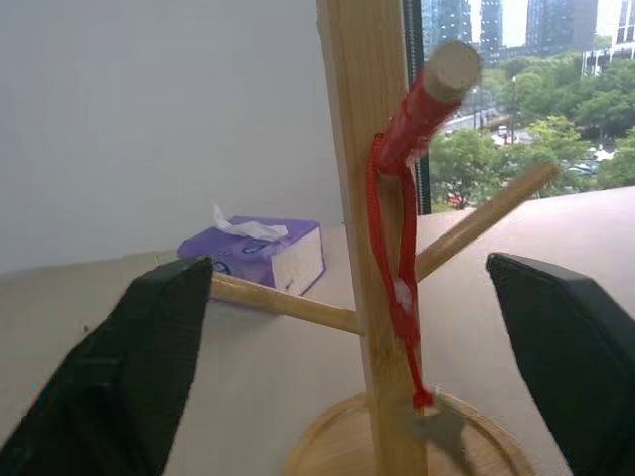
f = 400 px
### Is the red keychain at column 397, row 228 less than 230 mm away from where the picture was taken? Answer in JSON.
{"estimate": true}

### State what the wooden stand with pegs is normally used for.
It is normally used for hanging small items such as mugs, keys or jewelry.

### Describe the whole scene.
A wooden stand with angled pegs and a round base stands on a pale surface, with a red cord looped over one peg. Behind it are a purple tissue box, a plain light wall and a window looking out on trees and tall buildings. Two dark gripper fingers reach in from the left and right edges.

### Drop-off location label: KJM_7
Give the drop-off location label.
KJM_7

### the surface at column 306, row 240 further than 200 mm from cam
Answer in JSON.
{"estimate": true}

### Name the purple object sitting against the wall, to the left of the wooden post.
A box of tissues

